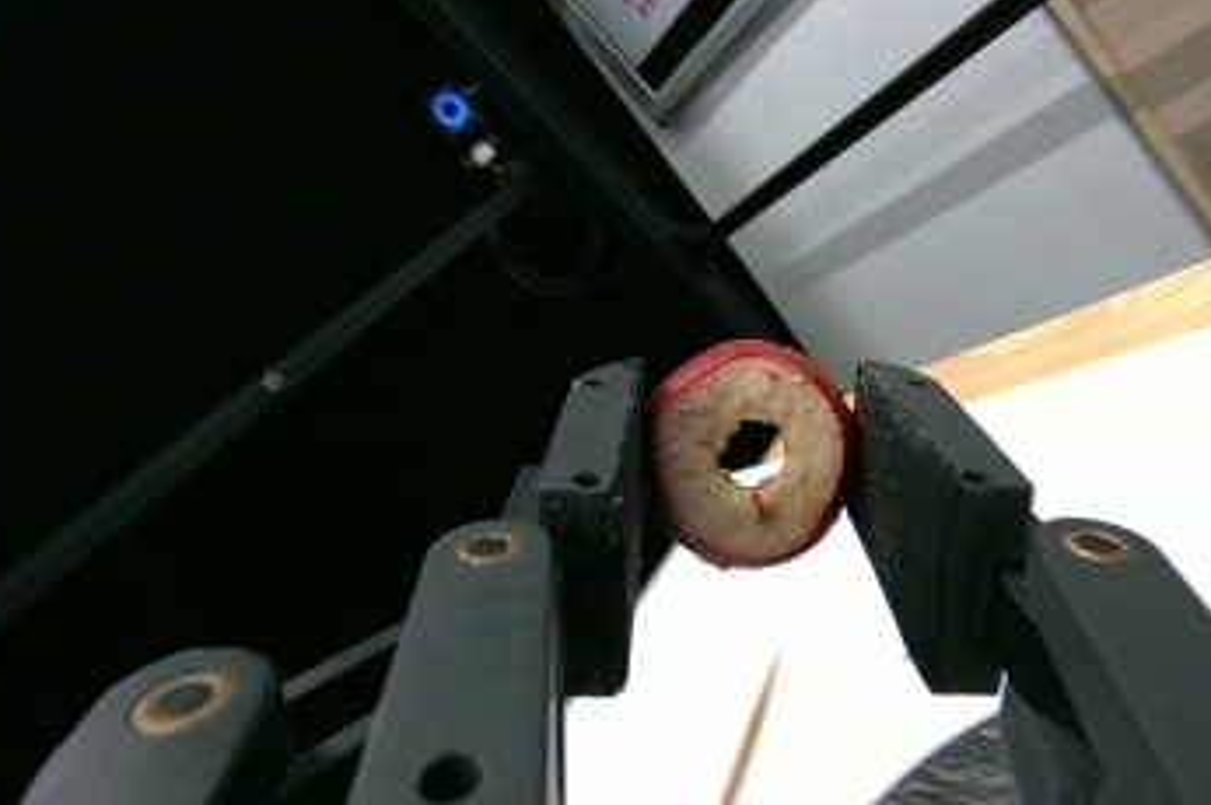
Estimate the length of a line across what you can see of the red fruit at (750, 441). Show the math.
True span ≈ 3.1 cm
Edges: (750, 341), (750, 565)
Apparent span = 565 − 341 = 224 px
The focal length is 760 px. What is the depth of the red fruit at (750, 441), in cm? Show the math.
Distance from the camera = focal length × true span ÷ apparent span = 760 × 3.1 ÷ 224 = 10.5 cm
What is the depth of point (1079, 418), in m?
0.355
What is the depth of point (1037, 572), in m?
0.068
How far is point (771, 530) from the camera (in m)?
0.106
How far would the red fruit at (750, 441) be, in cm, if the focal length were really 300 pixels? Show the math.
Distance from the camera = focal length × true span ÷ apparent span = 300 × 3.1 ÷ 224 = 4.2 cm
